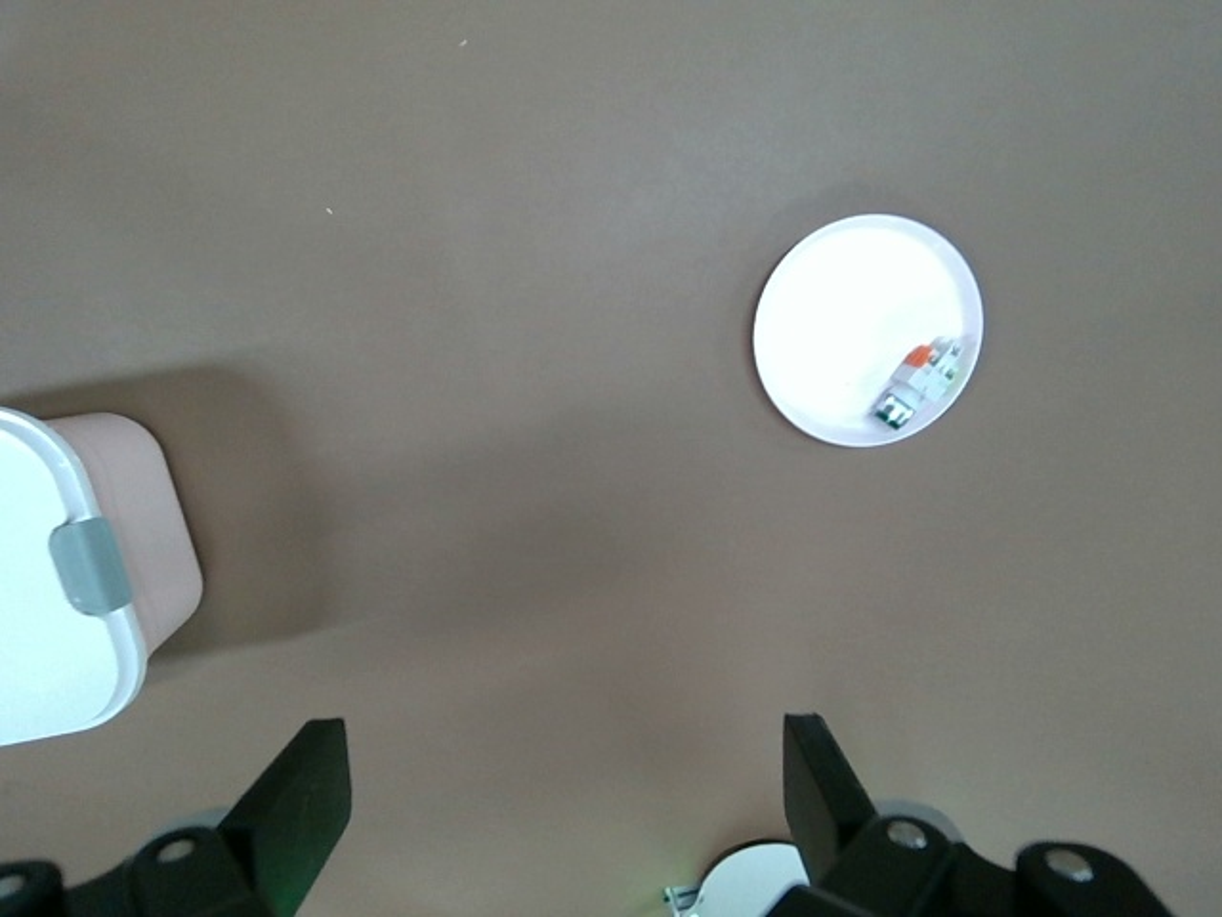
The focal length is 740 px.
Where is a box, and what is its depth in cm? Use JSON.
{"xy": [60, 595], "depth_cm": 49.6}
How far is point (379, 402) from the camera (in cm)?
62.5
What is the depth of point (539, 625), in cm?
66.9
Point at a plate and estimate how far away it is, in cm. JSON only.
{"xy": [841, 335], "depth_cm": 60.7}
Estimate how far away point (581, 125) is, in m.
0.575
